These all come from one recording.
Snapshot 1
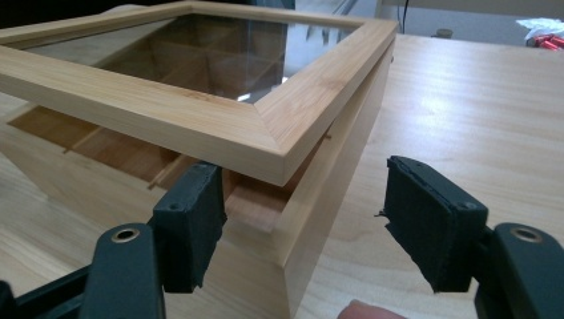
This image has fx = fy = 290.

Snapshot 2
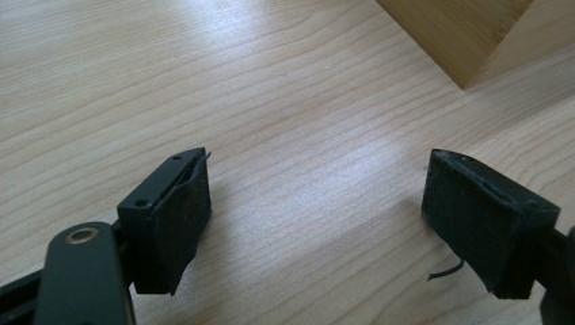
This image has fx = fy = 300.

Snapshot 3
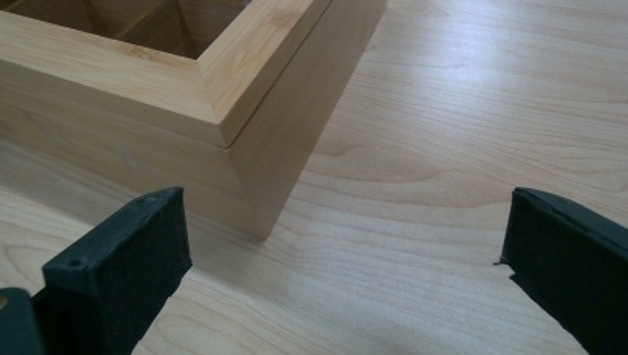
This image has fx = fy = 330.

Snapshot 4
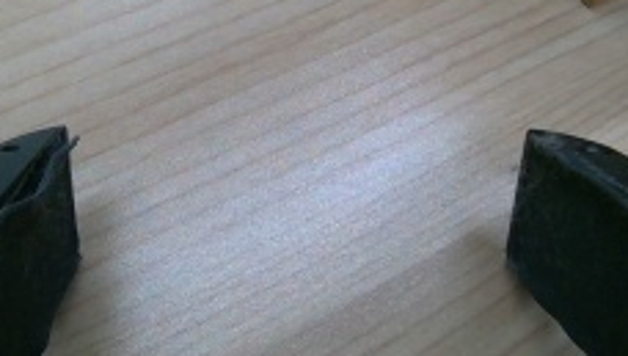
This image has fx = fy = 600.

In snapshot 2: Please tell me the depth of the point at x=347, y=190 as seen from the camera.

About 11.0 cm

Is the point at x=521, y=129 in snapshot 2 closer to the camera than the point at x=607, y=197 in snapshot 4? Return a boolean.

False

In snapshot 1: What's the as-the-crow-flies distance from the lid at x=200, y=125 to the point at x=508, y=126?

About 29.9 cm

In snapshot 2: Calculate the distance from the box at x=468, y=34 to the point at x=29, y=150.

About 18.3 cm

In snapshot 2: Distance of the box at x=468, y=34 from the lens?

About 11.8 cm

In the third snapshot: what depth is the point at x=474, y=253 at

About 16.4 cm

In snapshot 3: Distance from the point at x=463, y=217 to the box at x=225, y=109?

About 13.4 cm

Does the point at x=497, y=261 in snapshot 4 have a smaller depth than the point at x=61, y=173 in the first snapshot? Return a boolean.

True

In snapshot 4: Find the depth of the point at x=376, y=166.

About 11.6 cm

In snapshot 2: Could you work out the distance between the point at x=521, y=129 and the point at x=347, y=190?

About 7.9 cm

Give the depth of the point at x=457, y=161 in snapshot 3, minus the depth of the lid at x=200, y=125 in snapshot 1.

10.4 cm

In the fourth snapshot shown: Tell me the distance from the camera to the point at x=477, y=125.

About 12.3 cm

